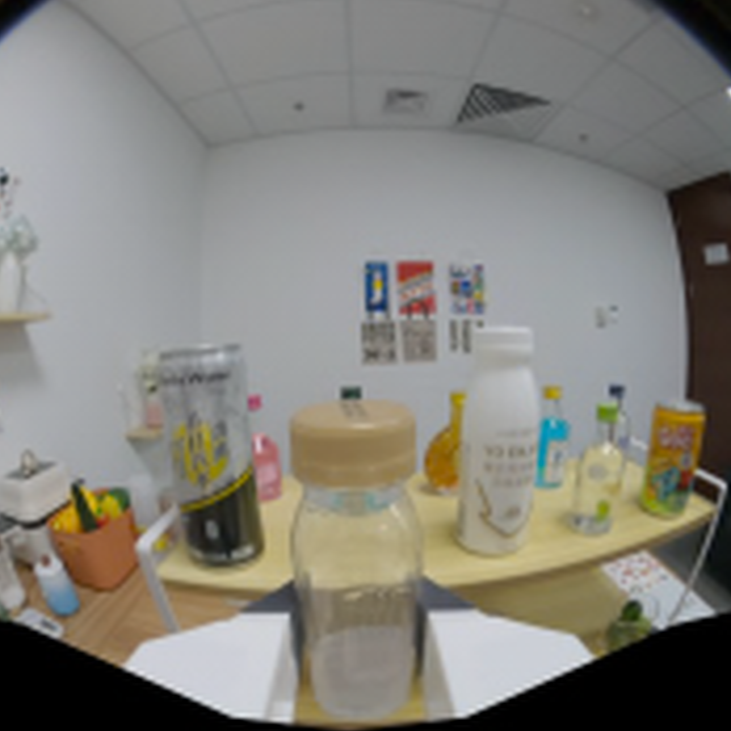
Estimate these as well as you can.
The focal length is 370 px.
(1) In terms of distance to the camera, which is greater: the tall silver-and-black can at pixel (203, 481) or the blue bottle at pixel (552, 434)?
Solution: the blue bottle
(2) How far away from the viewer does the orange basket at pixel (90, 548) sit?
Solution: 48.7 cm
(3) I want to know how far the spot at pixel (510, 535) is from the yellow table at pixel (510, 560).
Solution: 1.8 cm
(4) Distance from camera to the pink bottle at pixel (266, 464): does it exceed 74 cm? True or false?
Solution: false
